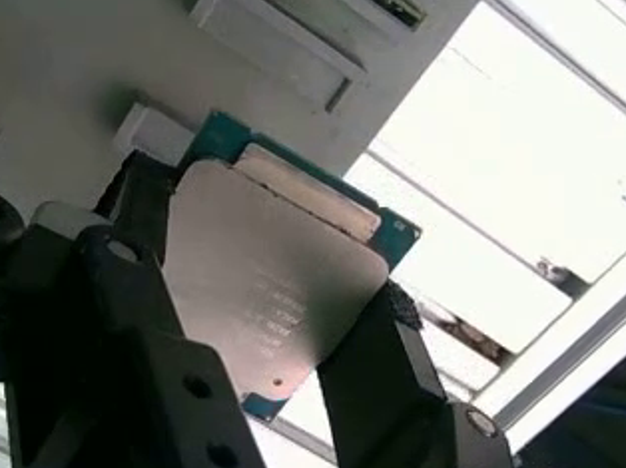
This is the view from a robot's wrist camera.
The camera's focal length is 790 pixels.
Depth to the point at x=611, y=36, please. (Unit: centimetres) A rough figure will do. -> 28 centimetres.
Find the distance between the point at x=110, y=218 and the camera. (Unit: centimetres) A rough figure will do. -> 13 centimetres.
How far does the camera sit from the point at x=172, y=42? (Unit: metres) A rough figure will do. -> 0.26 metres.
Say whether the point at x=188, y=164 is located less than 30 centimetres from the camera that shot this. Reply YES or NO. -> YES.
